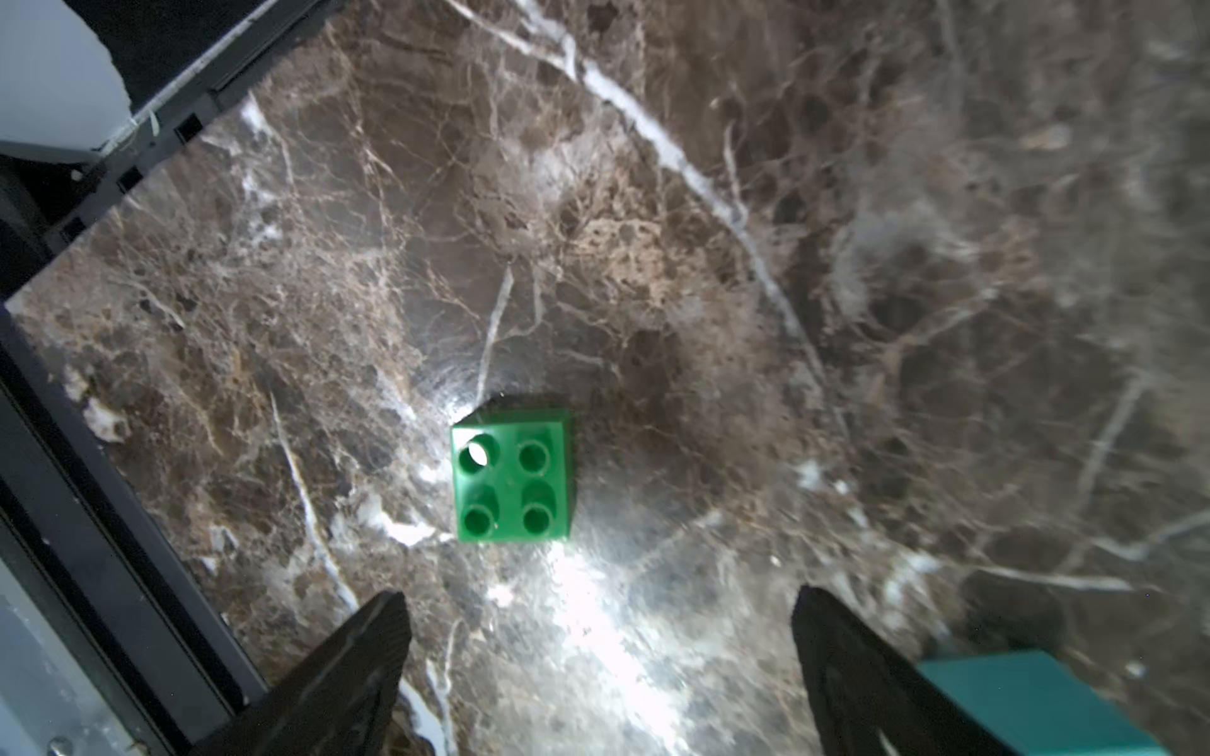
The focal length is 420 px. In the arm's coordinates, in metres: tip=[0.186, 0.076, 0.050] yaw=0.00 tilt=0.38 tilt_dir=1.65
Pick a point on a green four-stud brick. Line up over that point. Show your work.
Green four-stud brick: pixel (514, 480)
Spot straight below the gripper: (598, 522)
Gap right in the image ≈ -0.022 m
Gap up in the image ≈ 0.020 m
Image right, in the arm's axes = (cos(yaw), sin(yaw)) = (cos(0.00), sin(0.00)) = (1.000, 0.000)
Image up, in the arm's axes = (-sin(yaw), cos(yaw)) = (0.000, 1.000)
Move = gap right · image right + gap up · image up = -0.022 · (1.000, 0.000) + 0.020 · (0.000, 1.000) = (-0.022, 0.020) m
Target = tip + move = (0.186, 0.076) + (-0.022, 0.020) = (0.164, 0.096) m
Length of the move = √((-0.022)² + 0.020²) = 0.030 m
Lined up before moving (within 0.02 m)? 0.030 ≥ 0.02, so no
